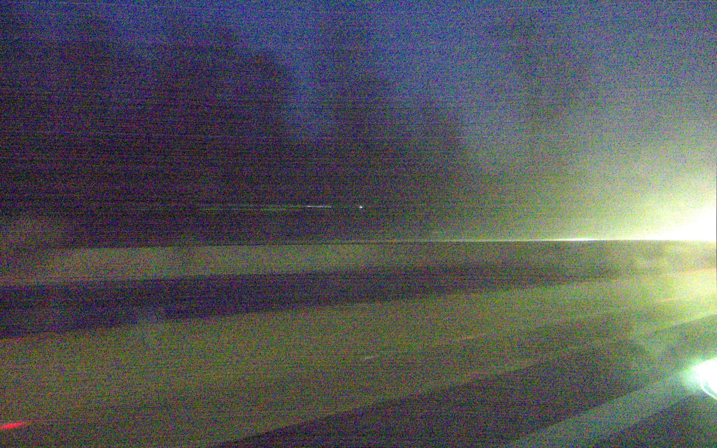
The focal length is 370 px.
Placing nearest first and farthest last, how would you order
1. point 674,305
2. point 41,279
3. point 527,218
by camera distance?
point 41,279, point 674,305, point 527,218

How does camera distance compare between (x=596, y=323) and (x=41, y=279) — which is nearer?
(x=41, y=279)

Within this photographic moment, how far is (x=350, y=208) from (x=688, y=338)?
39153mm

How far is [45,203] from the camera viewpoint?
981 inches

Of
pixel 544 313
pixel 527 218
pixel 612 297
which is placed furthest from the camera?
pixel 527 218

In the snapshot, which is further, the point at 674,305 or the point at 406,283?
the point at 674,305

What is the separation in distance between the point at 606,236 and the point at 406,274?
19.1ft

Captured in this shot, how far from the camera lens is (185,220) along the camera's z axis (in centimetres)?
3017

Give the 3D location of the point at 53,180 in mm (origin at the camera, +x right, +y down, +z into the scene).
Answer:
(-20911, -2999, 25020)

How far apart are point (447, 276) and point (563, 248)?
2.79 m

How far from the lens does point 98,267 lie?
12.5 feet

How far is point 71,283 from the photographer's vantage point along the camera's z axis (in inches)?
145

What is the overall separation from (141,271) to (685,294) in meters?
8.85

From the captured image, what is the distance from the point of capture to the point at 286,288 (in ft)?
15.7

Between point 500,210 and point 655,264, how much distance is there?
47.2 metres

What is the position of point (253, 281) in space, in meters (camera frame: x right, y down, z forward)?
(-1.34, 0.66, 4.58)

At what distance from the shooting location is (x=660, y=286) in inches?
254

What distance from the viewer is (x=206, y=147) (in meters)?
30.5

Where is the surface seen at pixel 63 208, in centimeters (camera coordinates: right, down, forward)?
(-2230, -128, 2750)

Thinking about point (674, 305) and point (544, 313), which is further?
point (674, 305)

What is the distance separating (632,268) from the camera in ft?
21.8

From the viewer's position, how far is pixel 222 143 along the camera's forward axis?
101 feet

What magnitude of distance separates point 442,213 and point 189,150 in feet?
94.7
